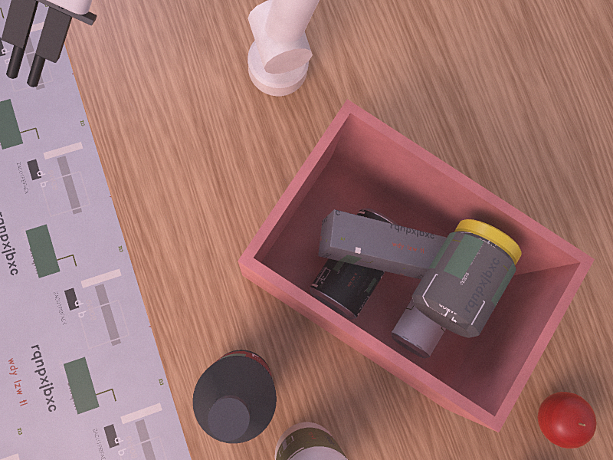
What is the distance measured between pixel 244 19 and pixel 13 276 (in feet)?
3.64

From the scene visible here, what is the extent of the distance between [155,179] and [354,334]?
0.34m

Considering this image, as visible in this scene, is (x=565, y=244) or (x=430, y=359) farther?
(x=430, y=359)

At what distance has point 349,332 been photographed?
0.58m

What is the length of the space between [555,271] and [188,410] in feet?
1.48

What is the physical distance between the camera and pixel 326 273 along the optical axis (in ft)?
2.31

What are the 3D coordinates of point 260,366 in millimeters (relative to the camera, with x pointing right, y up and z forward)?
(-43, -125, 555)

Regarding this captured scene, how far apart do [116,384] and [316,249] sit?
101.4 cm

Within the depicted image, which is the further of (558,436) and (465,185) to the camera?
(558,436)

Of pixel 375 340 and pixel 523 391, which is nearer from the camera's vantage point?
pixel 375 340

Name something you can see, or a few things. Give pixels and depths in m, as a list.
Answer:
- jar (467, 277): 0.592 m
- bottle (236, 393): 0.474 m

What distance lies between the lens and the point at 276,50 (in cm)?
68.0

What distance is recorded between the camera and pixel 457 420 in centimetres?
74.6

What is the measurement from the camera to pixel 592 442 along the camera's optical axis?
75.5 cm

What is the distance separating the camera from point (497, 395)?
0.60 metres

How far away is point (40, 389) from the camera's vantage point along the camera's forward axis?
5.065ft

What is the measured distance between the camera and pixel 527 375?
591 millimetres

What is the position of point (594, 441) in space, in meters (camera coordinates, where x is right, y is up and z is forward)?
(0.360, -0.264, 0.756)
